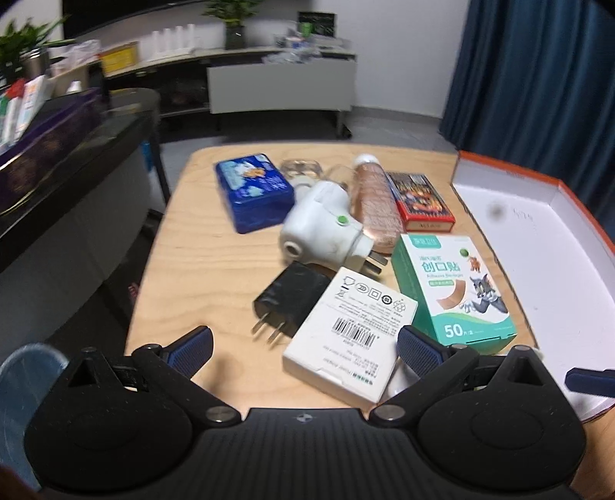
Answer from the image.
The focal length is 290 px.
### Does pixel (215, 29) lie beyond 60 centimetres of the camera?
yes

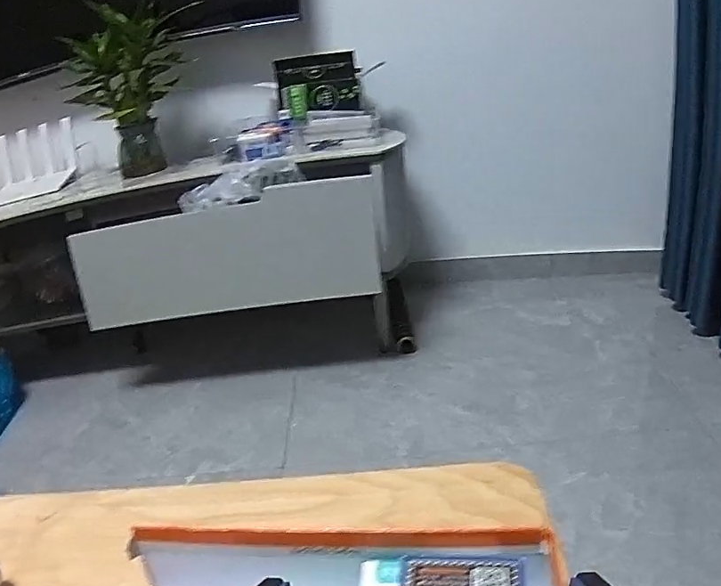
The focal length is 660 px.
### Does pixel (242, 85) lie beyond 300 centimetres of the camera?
no

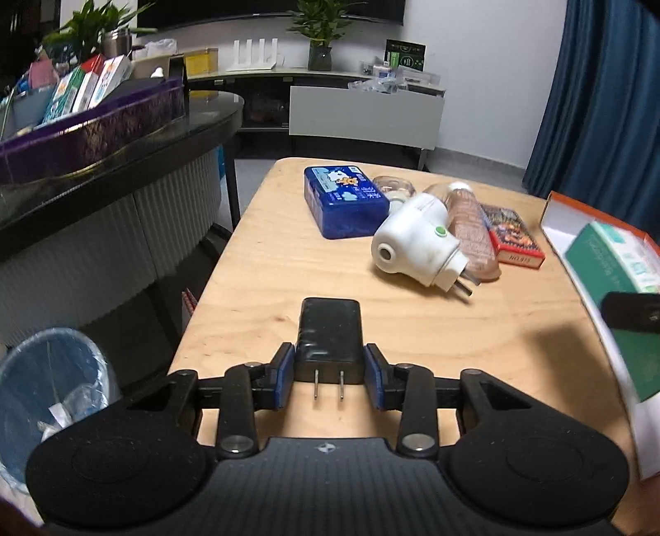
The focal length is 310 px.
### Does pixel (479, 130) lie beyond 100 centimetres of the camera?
yes

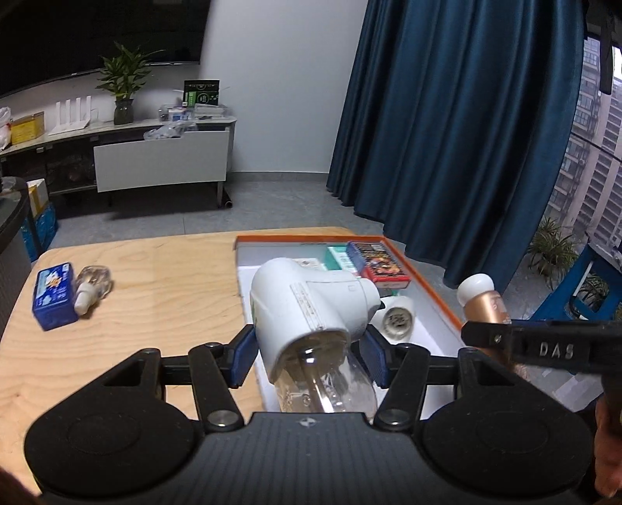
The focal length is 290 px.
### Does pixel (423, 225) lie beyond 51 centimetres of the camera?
yes

